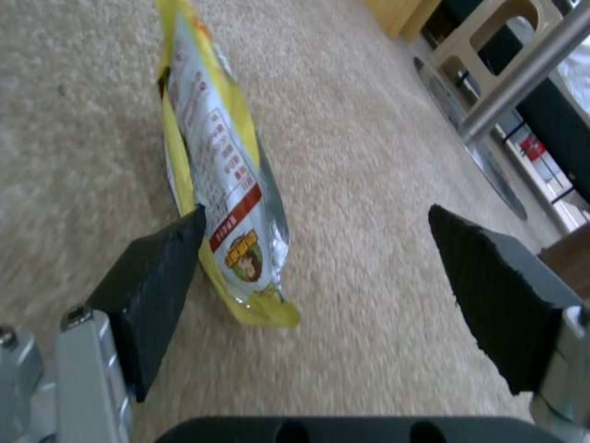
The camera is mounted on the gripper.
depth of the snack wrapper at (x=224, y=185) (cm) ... 11.6
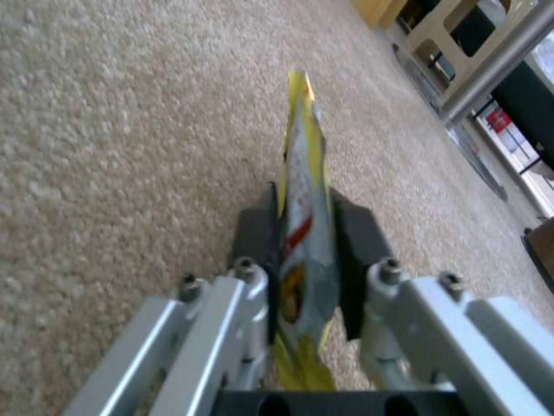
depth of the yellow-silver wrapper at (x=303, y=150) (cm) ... 12.0
